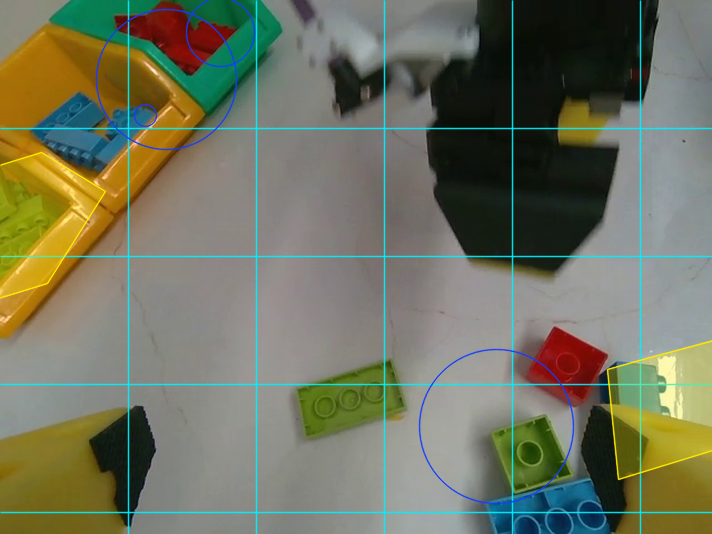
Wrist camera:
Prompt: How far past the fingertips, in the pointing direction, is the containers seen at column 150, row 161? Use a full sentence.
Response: Ignoring sideways offset, the containers seen at column 150, row 161 are ahead of the fingertips along the approach axis by 301 mm.

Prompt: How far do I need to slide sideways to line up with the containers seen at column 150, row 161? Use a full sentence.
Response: I need to move sideways to line up with the containers seen at column 150, row 161, and the move is 179 mm left.

